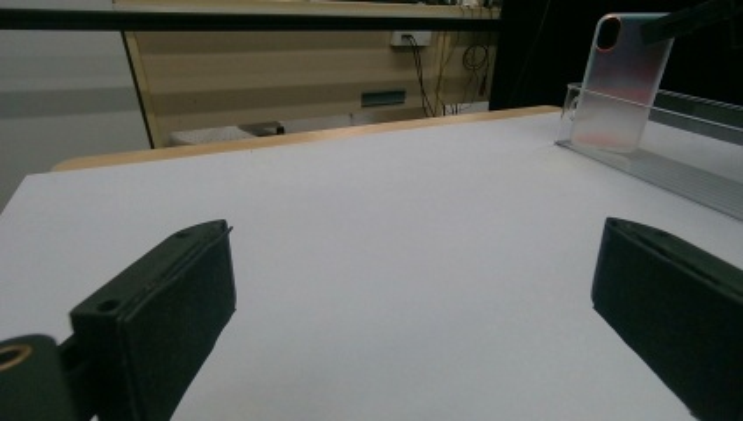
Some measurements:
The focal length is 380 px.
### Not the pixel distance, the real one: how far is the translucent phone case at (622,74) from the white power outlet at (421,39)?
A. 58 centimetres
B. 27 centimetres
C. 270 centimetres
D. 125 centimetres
D

